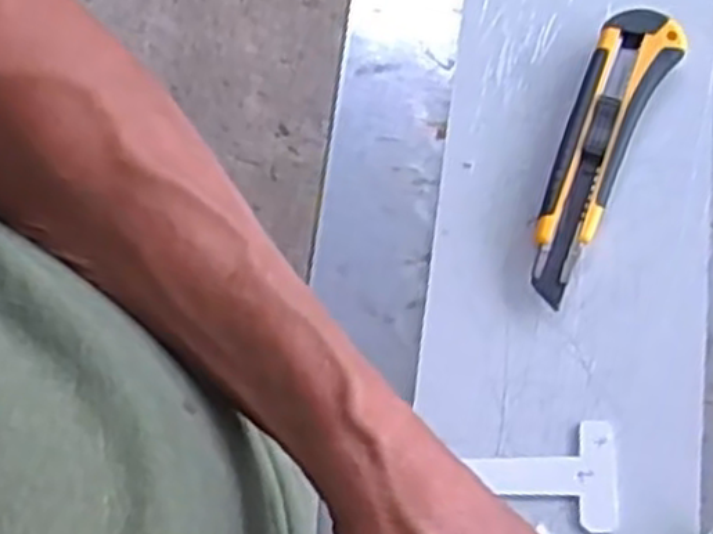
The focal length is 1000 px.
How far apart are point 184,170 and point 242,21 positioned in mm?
1182

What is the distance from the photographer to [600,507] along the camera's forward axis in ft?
1.49

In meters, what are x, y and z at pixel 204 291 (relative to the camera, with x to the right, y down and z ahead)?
(-0.047, 0.008, 0.311)

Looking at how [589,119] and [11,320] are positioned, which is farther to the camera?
[589,119]

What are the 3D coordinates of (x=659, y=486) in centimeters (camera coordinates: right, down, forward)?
(14.3, 10.3, 45.8)

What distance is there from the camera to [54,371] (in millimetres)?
275

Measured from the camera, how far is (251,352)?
0.31 m

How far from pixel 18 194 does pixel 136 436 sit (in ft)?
0.34

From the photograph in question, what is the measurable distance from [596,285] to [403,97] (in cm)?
14.7

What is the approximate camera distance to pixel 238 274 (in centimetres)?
31.0

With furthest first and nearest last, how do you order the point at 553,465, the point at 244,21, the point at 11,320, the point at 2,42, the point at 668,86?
the point at 244,21 > the point at 668,86 > the point at 553,465 > the point at 2,42 > the point at 11,320

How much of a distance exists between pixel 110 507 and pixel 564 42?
37.2 cm

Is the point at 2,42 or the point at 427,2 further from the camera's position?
the point at 427,2

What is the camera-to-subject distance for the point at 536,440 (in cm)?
46.9

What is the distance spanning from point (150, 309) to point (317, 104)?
110.8 centimetres

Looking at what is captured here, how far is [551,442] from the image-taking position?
468mm

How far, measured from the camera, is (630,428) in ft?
1.53

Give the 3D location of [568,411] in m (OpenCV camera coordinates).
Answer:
(0.102, 0.069, 0.472)

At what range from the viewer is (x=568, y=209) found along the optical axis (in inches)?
19.30

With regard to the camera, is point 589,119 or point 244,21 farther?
point 244,21

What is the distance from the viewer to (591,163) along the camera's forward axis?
494 millimetres

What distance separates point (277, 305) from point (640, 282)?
9.67 inches

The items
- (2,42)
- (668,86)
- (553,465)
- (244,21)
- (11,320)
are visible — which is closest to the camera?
(11,320)
